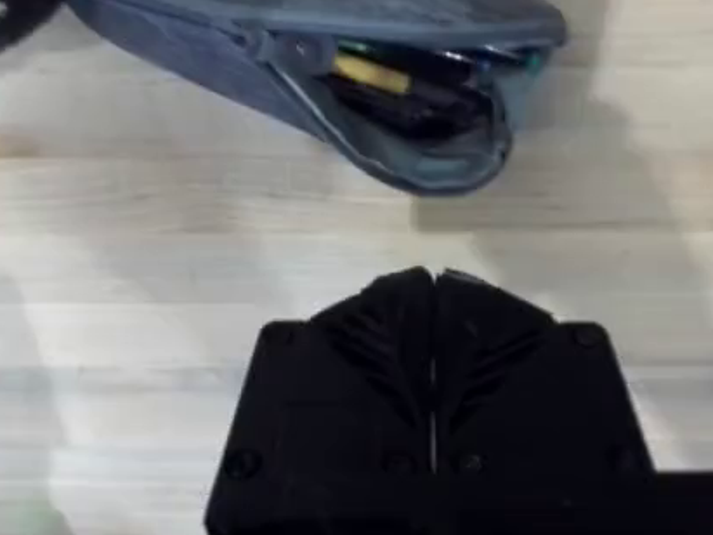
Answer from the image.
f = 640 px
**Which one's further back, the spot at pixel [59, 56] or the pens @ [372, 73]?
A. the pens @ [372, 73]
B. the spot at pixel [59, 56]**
B. the spot at pixel [59, 56]

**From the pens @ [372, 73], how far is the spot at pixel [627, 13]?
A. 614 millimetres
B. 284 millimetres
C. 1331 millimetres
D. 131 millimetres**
D. 131 millimetres

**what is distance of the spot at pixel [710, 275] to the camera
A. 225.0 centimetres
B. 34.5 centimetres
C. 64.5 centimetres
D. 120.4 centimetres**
B. 34.5 centimetres

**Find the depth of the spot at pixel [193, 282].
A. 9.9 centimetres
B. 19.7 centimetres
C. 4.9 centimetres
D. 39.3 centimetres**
D. 39.3 centimetres

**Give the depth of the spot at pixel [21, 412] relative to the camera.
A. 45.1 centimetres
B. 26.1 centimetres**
A. 45.1 centimetres

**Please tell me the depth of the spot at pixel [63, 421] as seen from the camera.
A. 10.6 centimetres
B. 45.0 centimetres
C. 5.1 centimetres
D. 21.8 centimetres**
B. 45.0 centimetres

